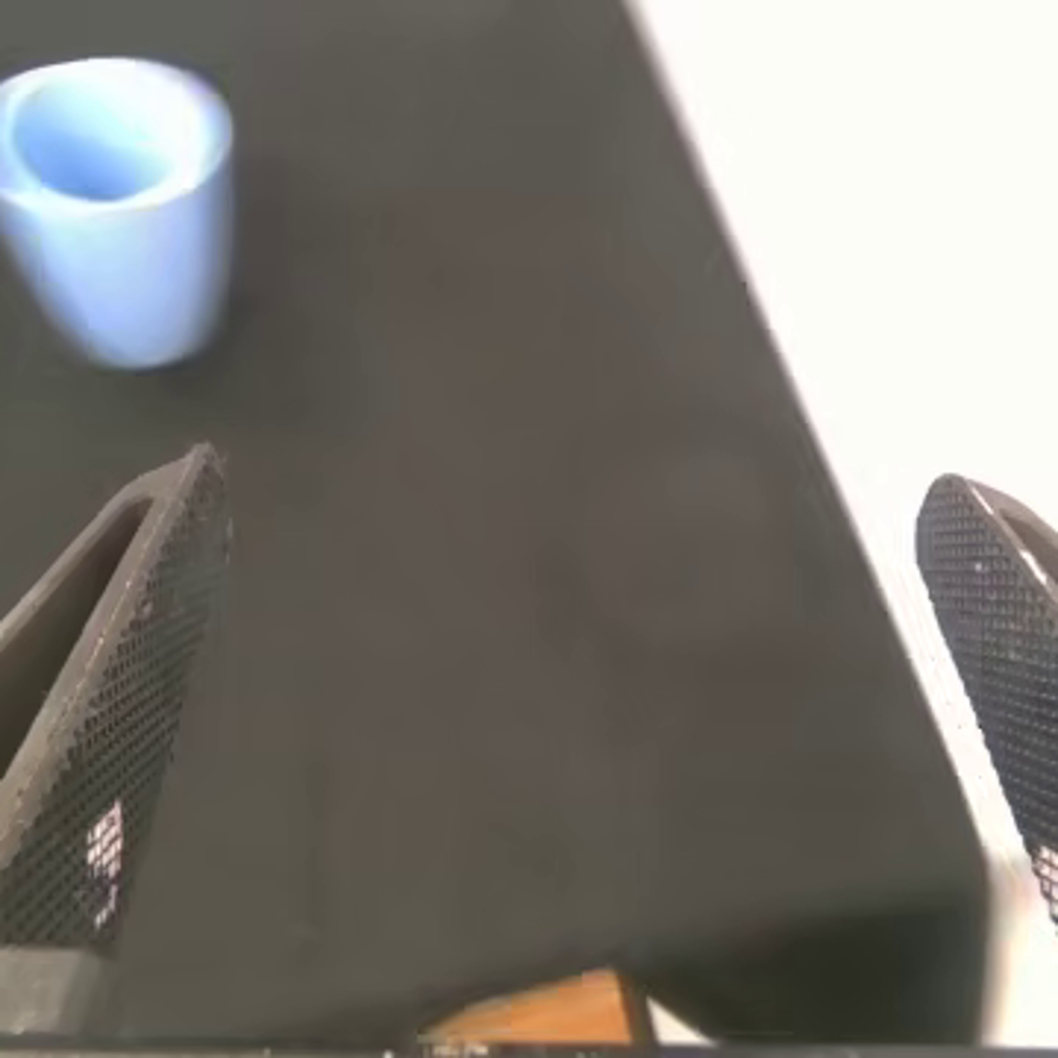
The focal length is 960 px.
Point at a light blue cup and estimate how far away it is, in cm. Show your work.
Pixel: (95, 133)
Endpoints: (94, 60), (94, 360)
Size in pixels = 360 − 60 = 300 px
Actual size ≈ 11.6 cm
Depth = focal length × actual size / size in pixels = 960 × 11.6 / 300 = 37.1 cm
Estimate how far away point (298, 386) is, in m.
0.420
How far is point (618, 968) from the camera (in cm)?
32.8
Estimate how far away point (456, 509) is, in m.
0.402
